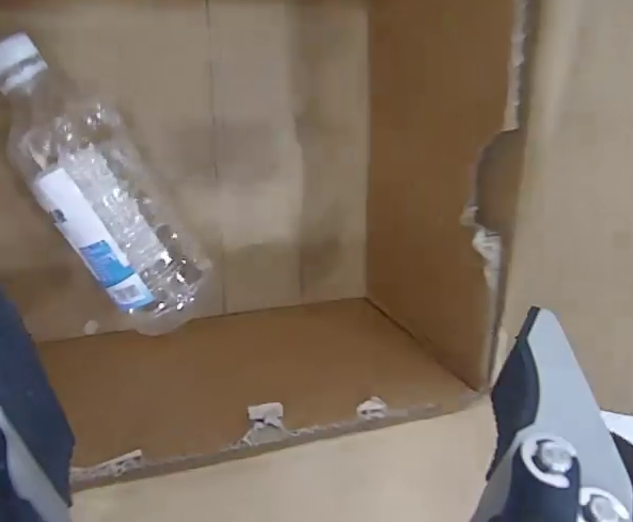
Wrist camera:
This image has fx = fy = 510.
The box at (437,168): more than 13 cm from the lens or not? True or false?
true
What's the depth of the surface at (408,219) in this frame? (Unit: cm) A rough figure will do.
34 cm
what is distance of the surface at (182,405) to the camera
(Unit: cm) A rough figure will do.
26 cm
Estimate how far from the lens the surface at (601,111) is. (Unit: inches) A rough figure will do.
9 in
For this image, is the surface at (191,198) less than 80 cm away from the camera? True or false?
true
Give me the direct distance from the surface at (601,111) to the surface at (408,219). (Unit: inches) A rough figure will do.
5 in
